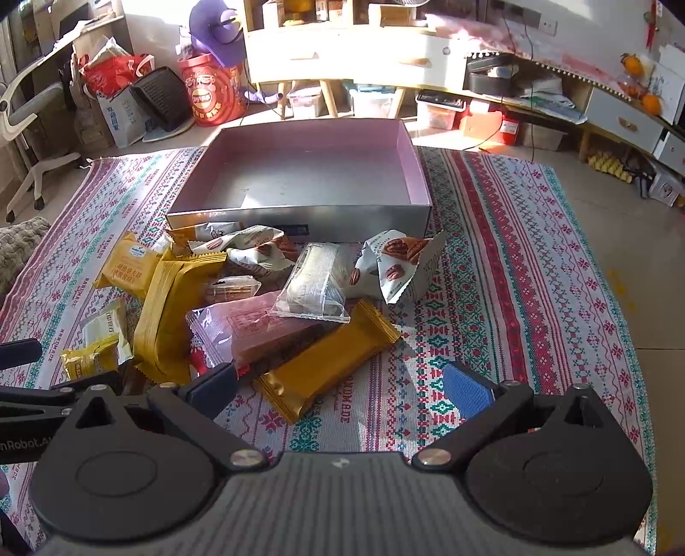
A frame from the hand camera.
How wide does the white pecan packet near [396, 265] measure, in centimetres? 6.4
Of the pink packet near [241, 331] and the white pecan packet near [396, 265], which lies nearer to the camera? pink packet
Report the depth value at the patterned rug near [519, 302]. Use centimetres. 25.6
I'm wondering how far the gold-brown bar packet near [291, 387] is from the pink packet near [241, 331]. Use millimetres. 54
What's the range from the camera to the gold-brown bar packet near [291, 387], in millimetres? 207
